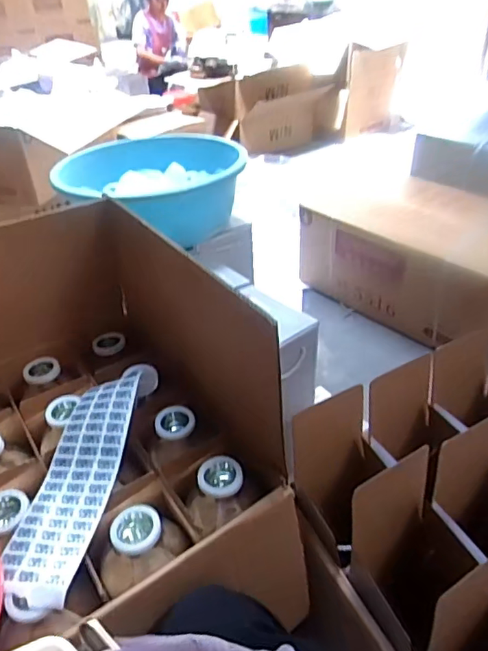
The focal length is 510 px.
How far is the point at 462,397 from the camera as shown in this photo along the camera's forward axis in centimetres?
115.3

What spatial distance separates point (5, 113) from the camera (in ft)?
7.19

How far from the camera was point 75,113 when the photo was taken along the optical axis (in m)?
2.32

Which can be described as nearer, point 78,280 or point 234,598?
point 234,598

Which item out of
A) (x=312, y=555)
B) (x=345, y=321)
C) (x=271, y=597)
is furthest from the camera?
(x=345, y=321)

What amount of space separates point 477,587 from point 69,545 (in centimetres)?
59.6

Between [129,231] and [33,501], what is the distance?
0.43 meters

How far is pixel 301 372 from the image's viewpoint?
0.80 meters

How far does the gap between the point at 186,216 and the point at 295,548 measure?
0.59 meters

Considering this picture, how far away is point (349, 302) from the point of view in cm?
216.2

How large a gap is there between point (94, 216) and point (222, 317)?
26.8cm

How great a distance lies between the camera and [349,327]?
6.462 feet

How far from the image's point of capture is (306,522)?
2.703 ft

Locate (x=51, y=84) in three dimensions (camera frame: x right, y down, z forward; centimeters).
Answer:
(-91.8, -114.6, 241.5)

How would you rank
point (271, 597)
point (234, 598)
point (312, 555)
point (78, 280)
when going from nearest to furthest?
point (234, 598) < point (271, 597) < point (312, 555) < point (78, 280)

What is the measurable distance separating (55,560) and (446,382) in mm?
918

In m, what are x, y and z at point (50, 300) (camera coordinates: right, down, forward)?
(-0.331, -0.043, 0.867)

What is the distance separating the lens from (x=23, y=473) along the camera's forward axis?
70.1cm

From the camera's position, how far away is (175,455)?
759 mm

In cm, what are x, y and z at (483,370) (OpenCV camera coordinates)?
(53.7, 10.1, 113.8)

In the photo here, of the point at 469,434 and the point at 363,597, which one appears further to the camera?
the point at 469,434

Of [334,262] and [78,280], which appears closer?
[78,280]

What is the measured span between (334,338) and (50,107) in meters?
1.66
